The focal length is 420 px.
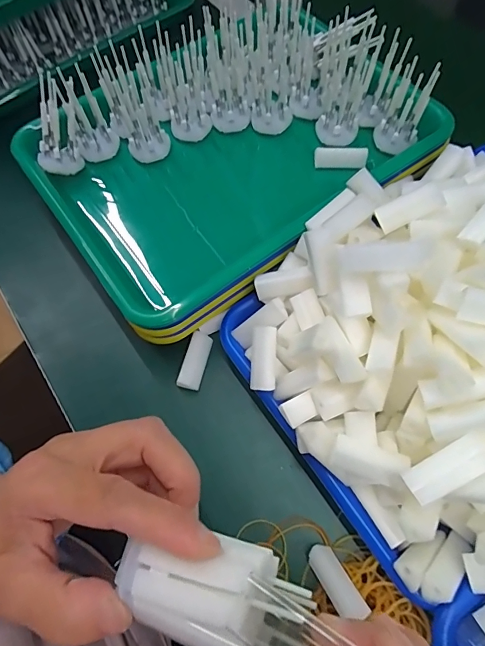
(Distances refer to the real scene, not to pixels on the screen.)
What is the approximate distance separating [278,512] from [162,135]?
33.5cm

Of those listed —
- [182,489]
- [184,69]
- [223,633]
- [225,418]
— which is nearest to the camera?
[223,633]

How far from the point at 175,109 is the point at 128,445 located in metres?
0.326

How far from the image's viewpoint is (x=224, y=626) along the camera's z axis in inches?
5.84

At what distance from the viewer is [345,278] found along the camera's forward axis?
0.263 metres

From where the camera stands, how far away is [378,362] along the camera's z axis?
25.7cm

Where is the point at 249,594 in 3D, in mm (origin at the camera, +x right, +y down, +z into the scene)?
(2, 98, 151)

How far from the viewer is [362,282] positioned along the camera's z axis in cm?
25.8

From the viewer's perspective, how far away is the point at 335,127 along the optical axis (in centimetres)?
38.1

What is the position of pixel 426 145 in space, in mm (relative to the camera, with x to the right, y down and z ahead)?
(158, -152, 362)

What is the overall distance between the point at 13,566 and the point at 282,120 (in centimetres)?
39.0

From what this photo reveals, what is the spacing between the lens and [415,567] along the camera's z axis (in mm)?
253

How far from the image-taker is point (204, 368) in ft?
1.143

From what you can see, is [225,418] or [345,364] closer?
[345,364]

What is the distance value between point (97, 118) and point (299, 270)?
0.757ft

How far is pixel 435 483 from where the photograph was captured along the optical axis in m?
0.227

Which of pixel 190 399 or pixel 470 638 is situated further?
pixel 190 399

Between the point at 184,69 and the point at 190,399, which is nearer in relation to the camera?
the point at 190,399

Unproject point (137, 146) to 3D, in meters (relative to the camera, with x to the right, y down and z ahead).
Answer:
(-0.097, -0.162, 0.387)

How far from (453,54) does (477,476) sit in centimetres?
156.6

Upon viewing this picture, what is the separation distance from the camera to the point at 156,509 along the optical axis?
161 mm

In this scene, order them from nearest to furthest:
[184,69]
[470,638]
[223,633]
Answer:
[223,633] < [470,638] < [184,69]

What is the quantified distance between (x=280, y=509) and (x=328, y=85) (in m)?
0.372
